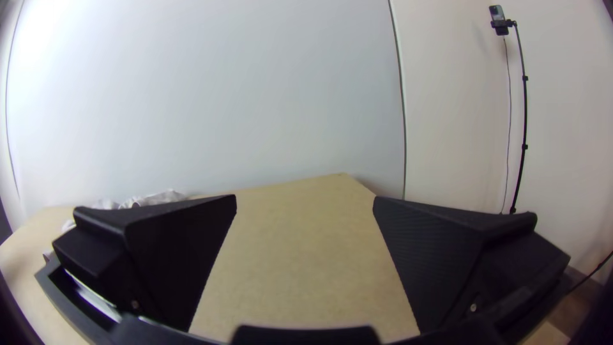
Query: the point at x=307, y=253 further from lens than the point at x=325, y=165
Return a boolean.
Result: false
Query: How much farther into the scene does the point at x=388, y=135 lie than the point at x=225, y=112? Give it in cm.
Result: The gap is 14.3 centimetres.
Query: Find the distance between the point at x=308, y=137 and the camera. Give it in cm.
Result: The point at x=308, y=137 sits about 61.4 centimetres away.
